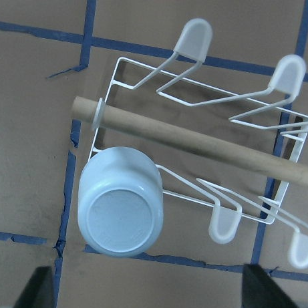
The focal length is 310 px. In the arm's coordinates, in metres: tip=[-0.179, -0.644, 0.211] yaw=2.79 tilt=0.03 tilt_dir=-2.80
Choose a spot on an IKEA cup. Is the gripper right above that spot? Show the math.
IKEA cup: pixel (120, 210)
Going straight down, the gripper lands at: (139, 244)
Gap right in the image ≈ -0.012 m
Gap up in the image ≈ 0.023 m
Image right, in the arm's axes = (cos(yaw), sin(yaw)) = (cos(2.79), sin(2.79)) = (-0.939, 0.344)
Image up, in the arm's axes = (-sin(yaw), cos(yaw)) = (-0.344, -0.939)
Move = gap right · image right + gap up · image up = -0.012 · (-0.939, 0.344) + 0.023 · (-0.344, -0.939) = (0.003, -0.026) m
Goal = tip + move = (-0.179, -0.644) + (0.003, -0.026) = (-0.176, -0.670) m
Length of the move = √(0.003² + (-0.026)²) = 0.026 m
Lined up (within 0.02 m)? 0.026 ≥ 0.02, so no
